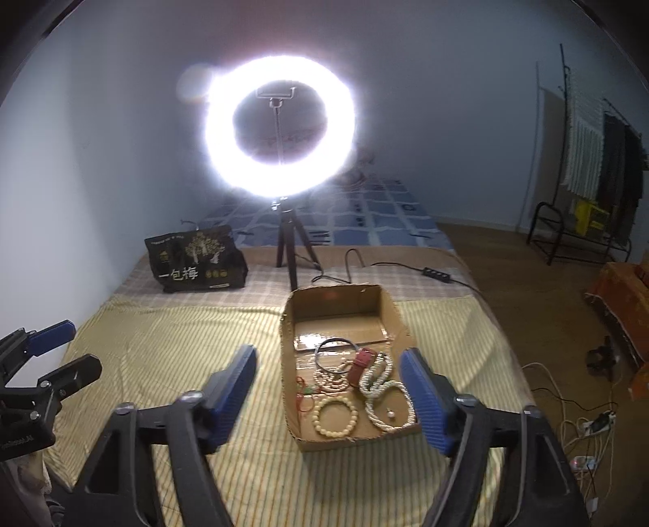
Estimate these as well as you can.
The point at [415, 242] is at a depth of 0.745 metres.
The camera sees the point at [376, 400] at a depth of 0.313 metres.
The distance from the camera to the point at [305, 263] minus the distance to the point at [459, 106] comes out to -0.583 metres.
